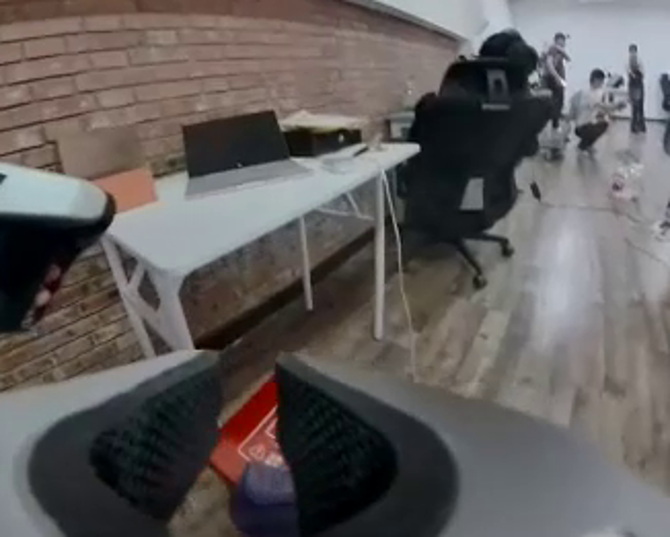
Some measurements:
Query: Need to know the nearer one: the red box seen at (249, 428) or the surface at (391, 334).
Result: The red box seen at (249, 428) sits closer.
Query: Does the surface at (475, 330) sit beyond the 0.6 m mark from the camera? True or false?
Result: true
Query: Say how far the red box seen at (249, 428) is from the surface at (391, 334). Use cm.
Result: Just about 99.1 cm.
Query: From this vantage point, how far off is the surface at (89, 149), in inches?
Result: Somewhere near 19.2 in.
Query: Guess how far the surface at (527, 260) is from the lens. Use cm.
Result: Looks like 171.0 cm.
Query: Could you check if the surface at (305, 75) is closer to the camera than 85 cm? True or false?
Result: false
